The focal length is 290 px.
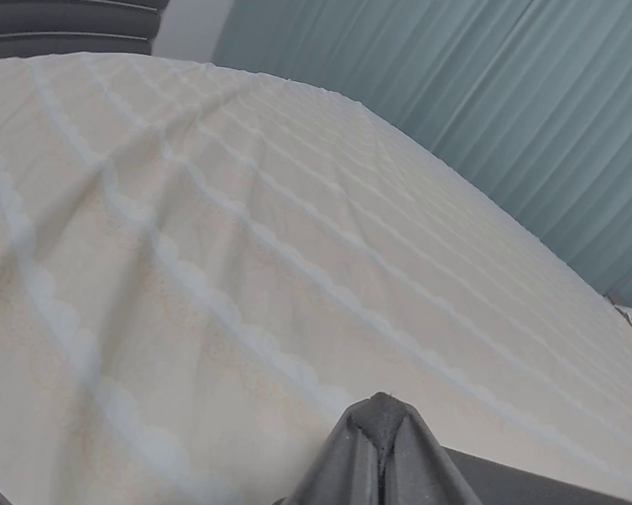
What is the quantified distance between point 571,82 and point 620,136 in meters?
0.354

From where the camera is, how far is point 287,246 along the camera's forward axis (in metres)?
0.237

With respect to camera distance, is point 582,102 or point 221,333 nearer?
point 221,333

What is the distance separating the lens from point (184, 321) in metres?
0.153

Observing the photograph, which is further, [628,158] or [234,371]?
[628,158]

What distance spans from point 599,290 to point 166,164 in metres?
1.862

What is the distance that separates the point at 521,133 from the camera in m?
1.077

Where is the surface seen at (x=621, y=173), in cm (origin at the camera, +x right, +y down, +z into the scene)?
(141.7, -40.4, 85.4)

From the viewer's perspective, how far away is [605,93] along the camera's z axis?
0.784m

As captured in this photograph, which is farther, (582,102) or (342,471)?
(582,102)

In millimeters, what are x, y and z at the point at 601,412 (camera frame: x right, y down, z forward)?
(369, 221, 230)

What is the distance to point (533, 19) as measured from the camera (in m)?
0.848

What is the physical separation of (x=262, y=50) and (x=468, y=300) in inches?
76.91

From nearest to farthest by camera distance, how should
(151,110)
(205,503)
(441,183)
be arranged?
(205,503)
(151,110)
(441,183)

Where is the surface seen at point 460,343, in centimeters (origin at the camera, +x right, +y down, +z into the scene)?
(12.9, 8.5, 23.2)

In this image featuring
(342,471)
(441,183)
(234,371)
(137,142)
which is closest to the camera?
(342,471)

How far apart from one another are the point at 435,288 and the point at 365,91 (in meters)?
1.435

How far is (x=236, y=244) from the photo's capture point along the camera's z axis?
0.214m

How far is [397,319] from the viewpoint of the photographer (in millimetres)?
225

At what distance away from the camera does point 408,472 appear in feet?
0.183

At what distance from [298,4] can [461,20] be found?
0.940 m

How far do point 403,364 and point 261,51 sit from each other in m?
2.018

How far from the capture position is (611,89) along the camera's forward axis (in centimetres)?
75.8
